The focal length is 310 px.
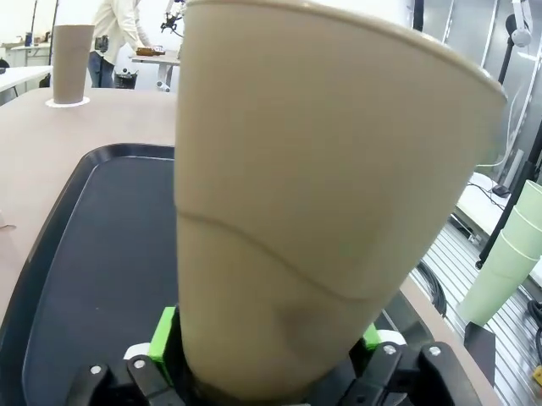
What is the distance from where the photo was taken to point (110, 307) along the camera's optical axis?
0.159 m

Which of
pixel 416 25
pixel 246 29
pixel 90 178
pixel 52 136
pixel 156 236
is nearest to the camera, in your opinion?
pixel 246 29

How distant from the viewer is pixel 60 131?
392 mm

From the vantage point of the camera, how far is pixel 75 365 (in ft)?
0.390

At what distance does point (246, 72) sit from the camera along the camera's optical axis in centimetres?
6.1

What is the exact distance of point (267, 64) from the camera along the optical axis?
0.061m

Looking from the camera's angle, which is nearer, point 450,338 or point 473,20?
point 450,338

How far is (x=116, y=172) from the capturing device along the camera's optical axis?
0.989ft

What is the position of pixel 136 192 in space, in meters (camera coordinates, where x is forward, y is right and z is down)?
(0.279, -0.124, -0.017)

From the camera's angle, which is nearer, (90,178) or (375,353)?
(375,353)

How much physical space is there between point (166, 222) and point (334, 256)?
20.4 cm

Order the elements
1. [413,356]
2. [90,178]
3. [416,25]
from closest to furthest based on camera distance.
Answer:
[413,356]
[90,178]
[416,25]

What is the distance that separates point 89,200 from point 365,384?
0.855ft

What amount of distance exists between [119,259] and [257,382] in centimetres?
14.2

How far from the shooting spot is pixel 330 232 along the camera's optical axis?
68 mm

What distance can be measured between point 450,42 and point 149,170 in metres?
2.945

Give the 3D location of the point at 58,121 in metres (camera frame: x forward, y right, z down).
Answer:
(0.433, -0.358, -0.153)

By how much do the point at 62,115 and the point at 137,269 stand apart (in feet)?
1.465

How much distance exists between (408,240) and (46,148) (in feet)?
1.401

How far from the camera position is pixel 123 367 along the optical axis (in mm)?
88

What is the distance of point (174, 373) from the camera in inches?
3.90

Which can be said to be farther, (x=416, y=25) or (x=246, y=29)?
(x=416, y=25)

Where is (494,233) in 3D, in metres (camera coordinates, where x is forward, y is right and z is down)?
(0.414, 0.384, 0.040)
